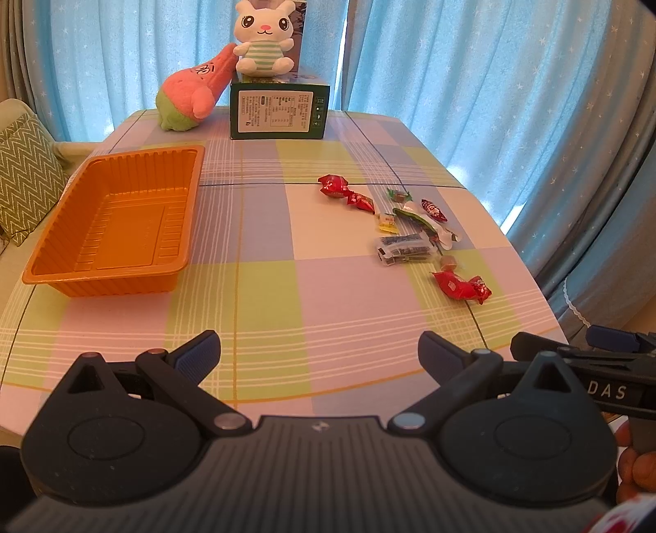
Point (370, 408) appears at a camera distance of 26.9cm.
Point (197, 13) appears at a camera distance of 66.9cm.
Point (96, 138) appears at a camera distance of 102.7cm.
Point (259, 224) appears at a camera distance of 43.0cm.
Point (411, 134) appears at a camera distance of 77.2cm.
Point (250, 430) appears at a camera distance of 5.8cm.
